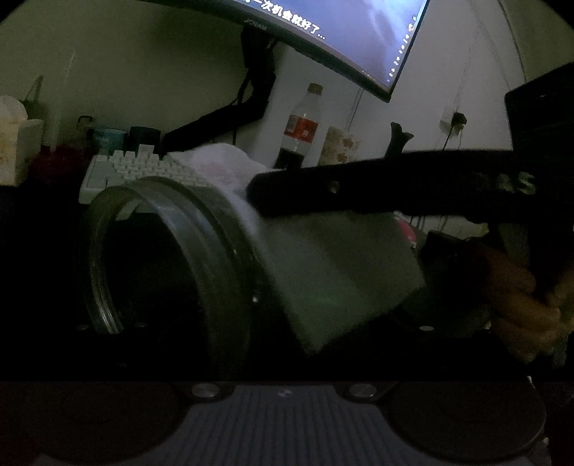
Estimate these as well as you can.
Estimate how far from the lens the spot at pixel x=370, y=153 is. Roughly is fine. In this image, the depth of the spot at pixel x=370, y=153 is roughly 32 in.
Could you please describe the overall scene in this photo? A close-up view shows a cluttered dark desk, with gripper parts and a clear, curved object in the foreground. Behind them are a light-coloured keyboard, a plastic bottle and part of a screen on a black arm. A hand is visible at the right, next to a large dark object that reaches across the view.
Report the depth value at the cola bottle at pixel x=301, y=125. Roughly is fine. The camera's distance to the cola bottle at pixel x=301, y=125 comes out to 19 in.
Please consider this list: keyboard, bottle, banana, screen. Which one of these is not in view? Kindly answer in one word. Banana
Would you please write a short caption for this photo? A gripper's close-up view of a cluttered desk, with a hand at the right.
